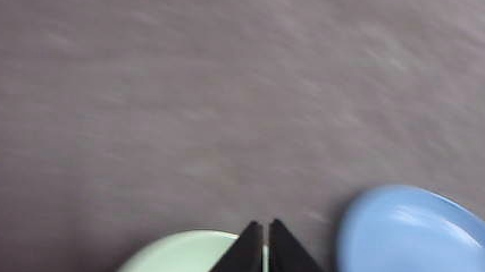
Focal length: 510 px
To aim the arm at the blue plate located at x=425, y=268, jog it 5.4 inches right and 8.5 inches down.
